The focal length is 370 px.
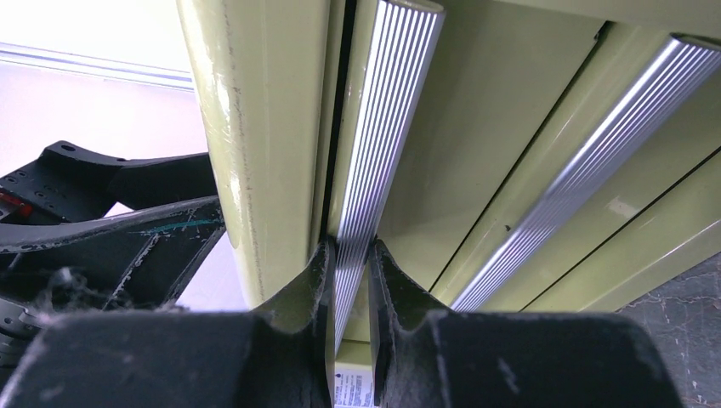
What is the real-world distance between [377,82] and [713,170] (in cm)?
12.0

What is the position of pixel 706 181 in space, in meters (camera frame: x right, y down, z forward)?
(0.118, -0.008, 0.124)

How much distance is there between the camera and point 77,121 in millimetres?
722

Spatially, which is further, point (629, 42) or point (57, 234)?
point (57, 234)

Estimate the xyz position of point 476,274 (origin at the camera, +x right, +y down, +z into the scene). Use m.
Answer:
(0.050, 0.029, 0.157)

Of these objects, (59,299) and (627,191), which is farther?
(59,299)

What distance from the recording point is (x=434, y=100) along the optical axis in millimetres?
103

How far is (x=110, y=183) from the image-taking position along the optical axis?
239 mm

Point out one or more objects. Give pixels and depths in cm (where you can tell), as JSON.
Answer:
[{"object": "white label", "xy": [349, 387]}, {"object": "ribbed silver drawer handle", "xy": [386, 127], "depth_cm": 9.5}]

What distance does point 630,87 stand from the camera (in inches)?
3.50

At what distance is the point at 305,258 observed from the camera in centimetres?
14.4

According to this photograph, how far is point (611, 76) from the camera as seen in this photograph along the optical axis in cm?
9.0

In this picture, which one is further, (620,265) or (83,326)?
(620,265)

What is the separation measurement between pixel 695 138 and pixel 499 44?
7.6 cm

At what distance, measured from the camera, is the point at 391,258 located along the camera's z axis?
0.117m

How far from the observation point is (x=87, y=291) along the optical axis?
0.169 m

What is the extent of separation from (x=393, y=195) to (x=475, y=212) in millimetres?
33

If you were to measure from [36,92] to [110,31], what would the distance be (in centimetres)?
23.1
